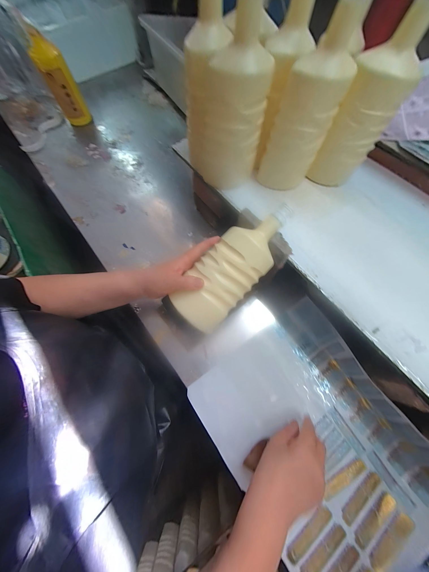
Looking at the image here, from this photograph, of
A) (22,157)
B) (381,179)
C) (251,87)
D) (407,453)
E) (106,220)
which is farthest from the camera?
(22,157)

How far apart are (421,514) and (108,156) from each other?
1047 millimetres

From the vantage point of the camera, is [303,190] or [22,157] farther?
[22,157]

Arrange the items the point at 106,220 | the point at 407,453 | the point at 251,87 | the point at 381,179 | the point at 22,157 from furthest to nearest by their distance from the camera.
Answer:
the point at 22,157
the point at 106,220
the point at 381,179
the point at 407,453
the point at 251,87

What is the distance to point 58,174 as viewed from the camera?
54.1cm

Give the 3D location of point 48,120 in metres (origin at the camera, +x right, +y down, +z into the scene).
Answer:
(-0.541, -0.540, 0.608)

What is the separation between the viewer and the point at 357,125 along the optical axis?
31.4 centimetres

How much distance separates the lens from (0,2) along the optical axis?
20.56 inches

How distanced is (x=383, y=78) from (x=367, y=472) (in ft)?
2.057

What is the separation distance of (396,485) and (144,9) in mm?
1216

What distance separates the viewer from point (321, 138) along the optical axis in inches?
12.78

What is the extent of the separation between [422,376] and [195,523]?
32.24 inches

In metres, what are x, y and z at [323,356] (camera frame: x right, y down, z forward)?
(0.231, 0.149, 0.395)

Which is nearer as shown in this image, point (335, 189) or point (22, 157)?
point (335, 189)

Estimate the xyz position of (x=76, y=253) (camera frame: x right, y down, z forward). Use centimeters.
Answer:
(-50.2, -12.0, 67.7)

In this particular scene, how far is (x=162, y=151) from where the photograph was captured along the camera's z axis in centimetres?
60.7

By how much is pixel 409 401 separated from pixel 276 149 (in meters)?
0.471

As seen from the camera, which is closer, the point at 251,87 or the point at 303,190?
the point at 251,87

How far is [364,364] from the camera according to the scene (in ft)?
1.142

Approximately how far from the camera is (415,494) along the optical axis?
31.1 cm

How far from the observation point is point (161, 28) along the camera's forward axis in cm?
56.9

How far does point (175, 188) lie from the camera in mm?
563

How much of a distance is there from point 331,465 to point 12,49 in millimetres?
1356
